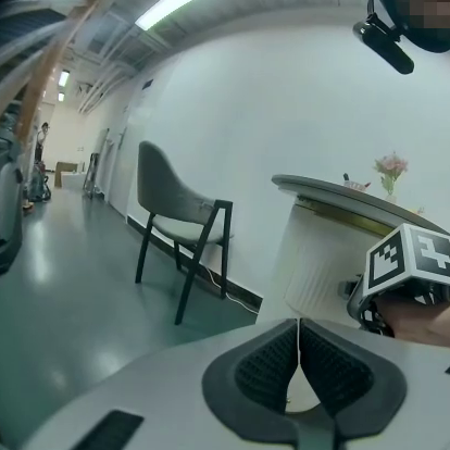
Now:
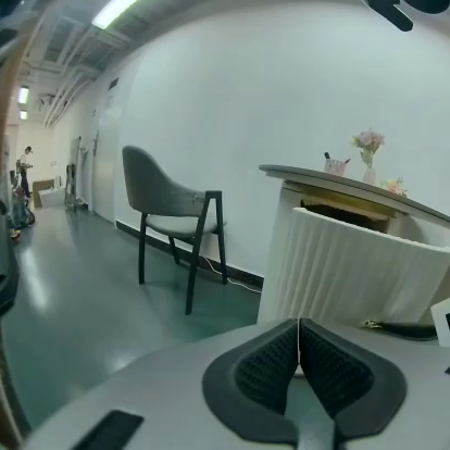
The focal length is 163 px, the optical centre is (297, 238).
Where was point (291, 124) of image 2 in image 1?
[312, 143]
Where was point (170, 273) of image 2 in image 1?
[168, 277]
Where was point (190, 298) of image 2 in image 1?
[183, 306]
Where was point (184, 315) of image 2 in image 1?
[173, 324]
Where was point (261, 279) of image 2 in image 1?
[259, 300]
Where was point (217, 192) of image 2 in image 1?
[228, 203]
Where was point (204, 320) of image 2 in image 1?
[195, 333]
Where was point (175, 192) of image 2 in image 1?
[183, 195]
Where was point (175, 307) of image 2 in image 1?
[167, 313]
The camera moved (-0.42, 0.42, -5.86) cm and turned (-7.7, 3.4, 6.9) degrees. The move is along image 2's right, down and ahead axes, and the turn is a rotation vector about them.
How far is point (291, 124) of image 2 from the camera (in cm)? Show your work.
Match in image 1: (312, 143)
Lens distortion: too large to triangulate
Depth by eye ≈ 83.6 cm
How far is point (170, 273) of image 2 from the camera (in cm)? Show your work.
Match in image 1: (168, 277)
Lens distortion: too large to triangulate
Depth by eye ≈ 104.8 cm
